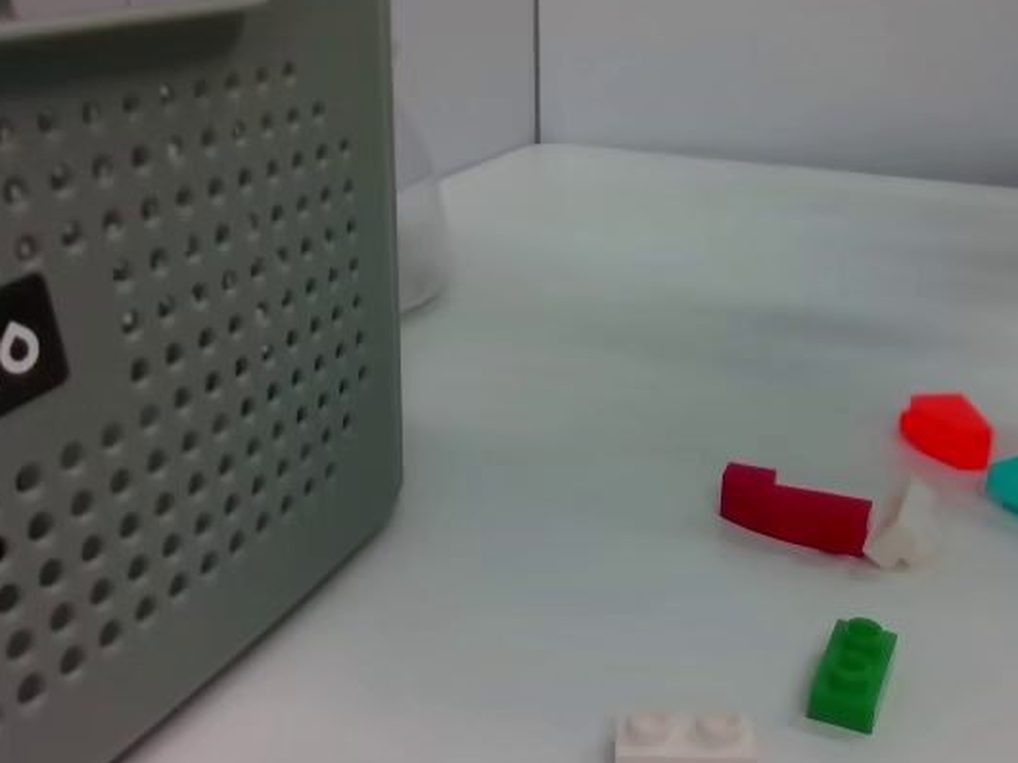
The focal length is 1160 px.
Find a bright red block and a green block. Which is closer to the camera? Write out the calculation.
Bright red block: at (942, 424), depth ~ 41.1 cm
Green block: at (848, 685), depth ~ 28.0 cm
Depths: 28.0 < 41.1
Closer: green block
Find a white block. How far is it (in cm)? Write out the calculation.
Location: (694, 752)
Opposite edges: (616, 750), (756, 754)
Apparent span = sqrt((756 - 616)**2 + (754 - 750)**2) = 140 px
Actual span ~ 3.1 cm
Depth = focal length * actual span / apparent span = 1160 * 3.1 / 140 = 25.7 cm
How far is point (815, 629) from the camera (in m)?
0.319
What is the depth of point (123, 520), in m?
0.242
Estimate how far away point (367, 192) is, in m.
0.309
